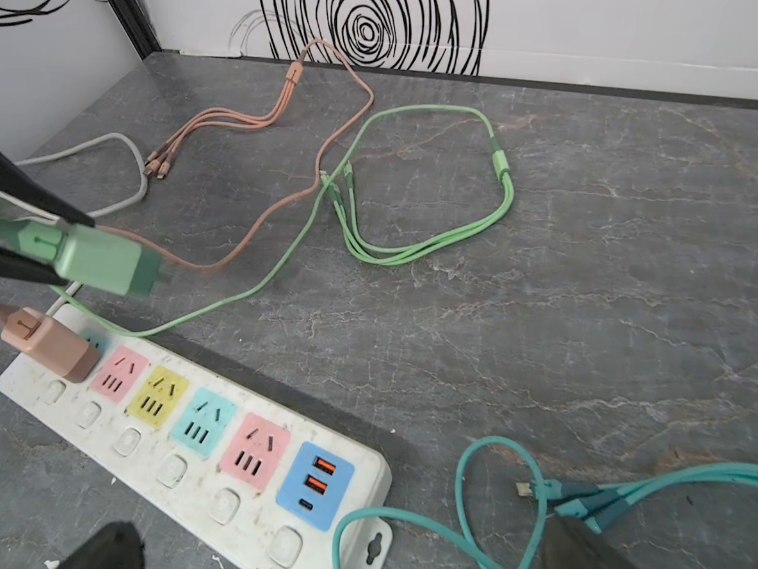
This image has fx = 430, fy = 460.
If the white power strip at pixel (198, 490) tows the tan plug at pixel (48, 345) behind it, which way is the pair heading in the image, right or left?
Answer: right
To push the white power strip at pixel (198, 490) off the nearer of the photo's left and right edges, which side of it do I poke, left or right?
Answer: right
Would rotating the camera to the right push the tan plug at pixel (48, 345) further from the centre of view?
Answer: yes
